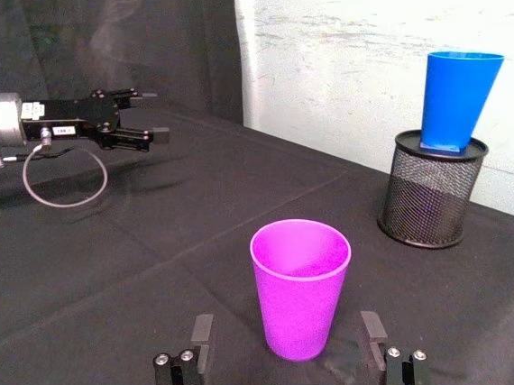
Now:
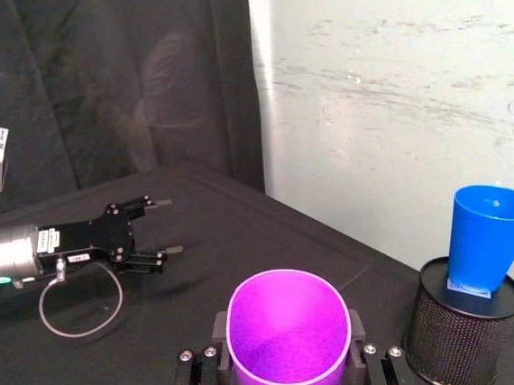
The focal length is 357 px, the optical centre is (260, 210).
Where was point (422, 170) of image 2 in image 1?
[397, 109]
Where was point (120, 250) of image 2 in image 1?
[106, 124]
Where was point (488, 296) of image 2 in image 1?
[457, 150]
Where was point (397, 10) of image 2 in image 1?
out of view
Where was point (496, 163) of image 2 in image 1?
hidden
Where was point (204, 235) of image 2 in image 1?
[186, 153]
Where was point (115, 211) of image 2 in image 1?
[101, 95]
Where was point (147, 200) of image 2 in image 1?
[133, 92]
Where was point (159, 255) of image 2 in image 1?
[145, 132]
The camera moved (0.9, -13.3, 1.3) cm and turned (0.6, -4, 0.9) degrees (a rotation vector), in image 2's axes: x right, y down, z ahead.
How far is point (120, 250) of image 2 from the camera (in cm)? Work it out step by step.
Same point in image 1: (106, 124)
Lens distortion: small
Corrected for the turn = (106, 124) rotated by (-0.6, 4, -0.9) degrees = (134, 132)
Parallax in y = 132 − 250 = -118 px
Pixels from centre = 132 − 210 = -78 px
Depth = (focal length × move down − pixels from centre × move ahead) ÷ parallax = (357 × (-13.3) − (-78) × 1.3) ÷ (-118) = (-4748.1 − (-101.4)) ÷ (-118) = -4646.7 ÷ (-118) = 39.4 cm
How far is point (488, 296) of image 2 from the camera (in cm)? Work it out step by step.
Same point in image 1: (457, 150)
Lens distortion: small
Corrected for the turn = (457, 150) rotated by (-0.6, 4, -0.9) degrees = (489, 148)
Parallax in y = 148 − 296 = -148 px
Pixels from centre = 148 − 210 = -62 px
Depth = (focal length × move down − pixels from centre × move ahead) ÷ parallax = (357 × (-13.3) − (-62) × 1.3) ÷ (-148) = (-4748.1 − (-80.6)) ÷ (-148) = -4667.5 ÷ (-148) = 31.5 cm
